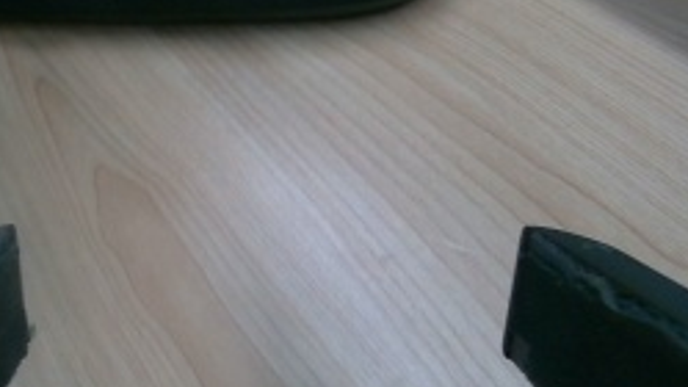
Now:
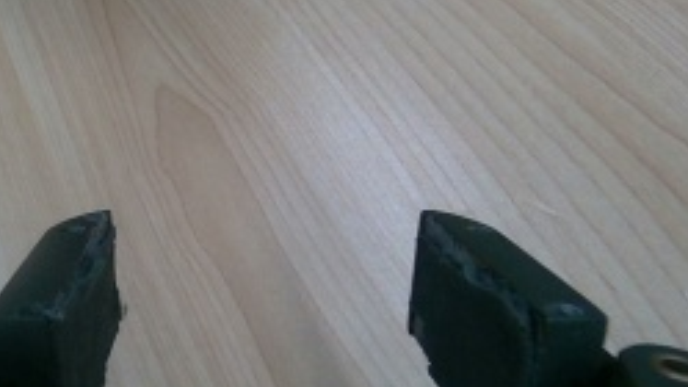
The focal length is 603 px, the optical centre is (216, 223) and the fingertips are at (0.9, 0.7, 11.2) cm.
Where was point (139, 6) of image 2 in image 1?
[72, 95]
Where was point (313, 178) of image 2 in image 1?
[247, 238]
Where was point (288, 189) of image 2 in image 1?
[225, 251]
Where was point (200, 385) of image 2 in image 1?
out of view
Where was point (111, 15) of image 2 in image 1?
[45, 104]
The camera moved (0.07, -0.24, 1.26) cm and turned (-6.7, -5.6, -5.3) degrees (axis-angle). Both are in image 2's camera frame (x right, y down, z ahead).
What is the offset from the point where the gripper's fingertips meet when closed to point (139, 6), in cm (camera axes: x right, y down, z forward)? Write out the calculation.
In image 1: (72, 95)
Lens distortion: small
With the camera's turn undone = (72, 95) rotated by (6.7, 5.6, 5.3) degrees = (145, 12)
Parallax in x = 145 - 139 = 6 px, too small to triangulate
Depth by eye ≈ 23.5 cm
Right of the camera = (x - centre x) · depth / focal length = (139 - 216) · 23.5 / 603 = -3.0 cm
Down from the camera = (y - centre y) · depth / focal length = (6 - 223) · 23.5 / 603 = -8.5 cm
From the fingertips = (right, down, depth) - fingertips = (-3.0, -8.5, 23.5) - (0.9, 0.7, 11.2) = (-3.9, -9.2, 12.3) cm
Would the fingertips close on that exact spot? no
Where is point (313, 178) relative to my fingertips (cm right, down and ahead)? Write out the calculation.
In image 1: (247, 238)
Lens distortion: small
With the camera's turn undone = (247, 238) rotated by (6.7, 5.6, 5.3) degrees = (309, 173)
Parallax in y = 173 - 178 = -5 px, too small to triangulate
Depth by eye ≈ 18.9 cm
Right of the camera = (x - centre x) · depth / focal length = (313 - 216) · 18.9 / 603 = 3.0 cm
Down from the camera = (y - centre y) · depth / focal length = (178 - 223) · 18.9 / 603 = -1.4 cm
From the fingertips = (right, down, depth) - fingertips = (3.0, -1.4, 18.9) - (0.9, 0.7, 11.2) = (2.1, -2.1, 7.7) cm
Would the fingertips close on that exact spot? no
